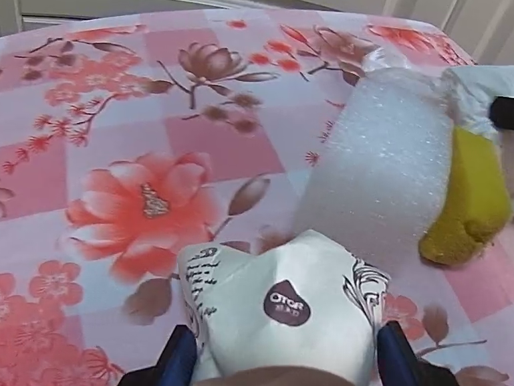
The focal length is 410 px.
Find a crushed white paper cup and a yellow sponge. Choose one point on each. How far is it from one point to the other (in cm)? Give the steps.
Crushed white paper cup: at (283, 324), depth ≈ 10.2 cm
Yellow sponge: at (476, 210), depth ≈ 17.2 cm
Gap across the image ≈ 9.2 cm
Depth gap = 17.2 − 10.2 = 7.0 cm
Total distance = √(gap across the image² + depth gap²) = √(9.2² + 7.0²) = 11.6 cm
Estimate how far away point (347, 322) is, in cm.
10.9
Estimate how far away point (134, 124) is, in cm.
22.0
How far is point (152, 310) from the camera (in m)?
0.160
